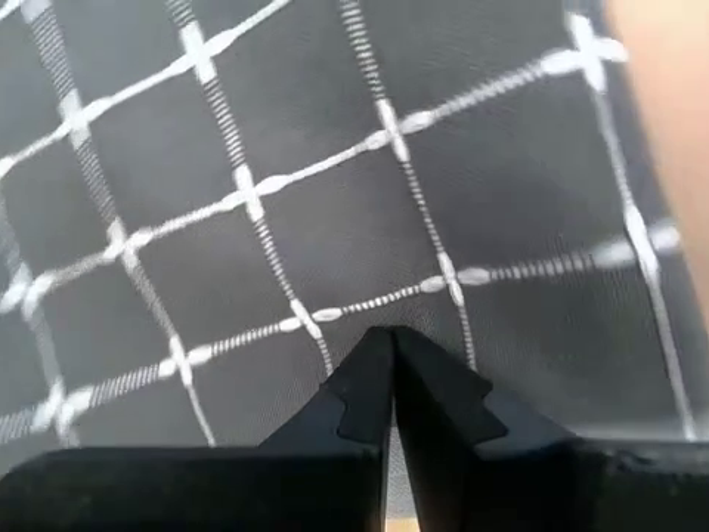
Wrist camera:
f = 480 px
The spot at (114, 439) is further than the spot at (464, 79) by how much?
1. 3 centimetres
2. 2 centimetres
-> 1. 3 centimetres
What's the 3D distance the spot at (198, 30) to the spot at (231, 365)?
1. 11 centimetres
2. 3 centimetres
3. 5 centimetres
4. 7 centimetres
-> 4. 7 centimetres
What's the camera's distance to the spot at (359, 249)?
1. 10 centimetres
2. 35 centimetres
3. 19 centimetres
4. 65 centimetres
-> 1. 10 centimetres
